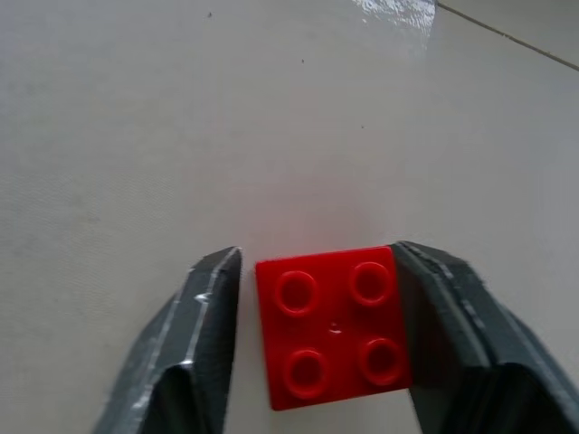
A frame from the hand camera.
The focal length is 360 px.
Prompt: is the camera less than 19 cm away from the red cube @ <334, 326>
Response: Yes.

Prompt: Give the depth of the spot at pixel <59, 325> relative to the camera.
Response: About 9.6 cm.

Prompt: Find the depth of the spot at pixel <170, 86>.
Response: About 11.9 cm.

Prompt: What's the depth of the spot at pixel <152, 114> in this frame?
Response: About 11.6 cm.

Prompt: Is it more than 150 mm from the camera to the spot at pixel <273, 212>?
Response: No.

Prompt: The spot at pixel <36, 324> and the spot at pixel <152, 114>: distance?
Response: About 7.0 cm.

